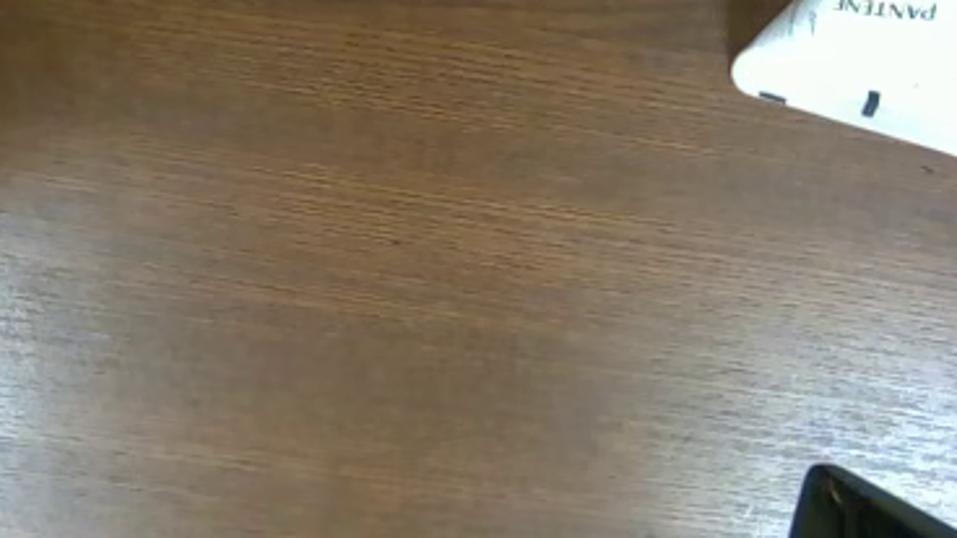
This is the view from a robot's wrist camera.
To reach the white Pantene sachet seen at (895, 50), the hand has to go right.
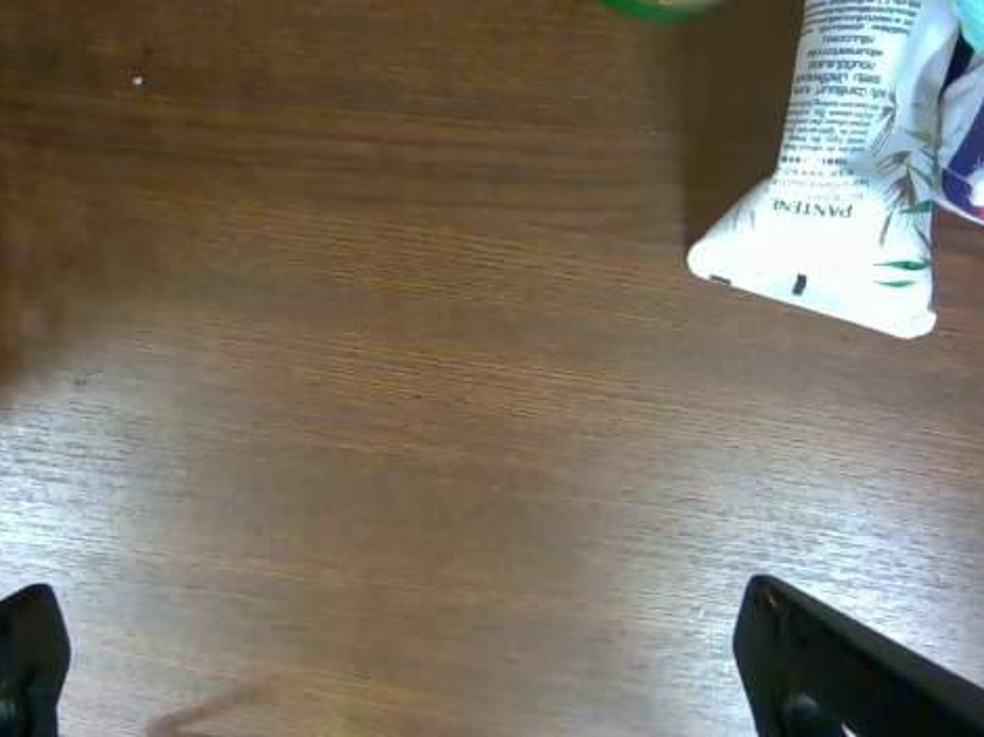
To reach the white Pantene sachet seen at (819, 241), the hand has to go right.
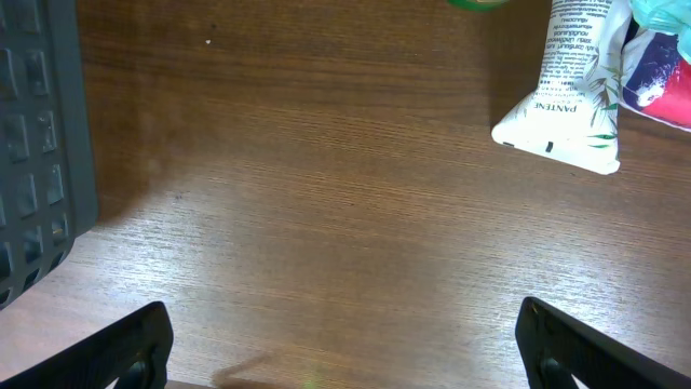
To reach the white Pantene sachet seen at (559, 124), the hand has to go right.
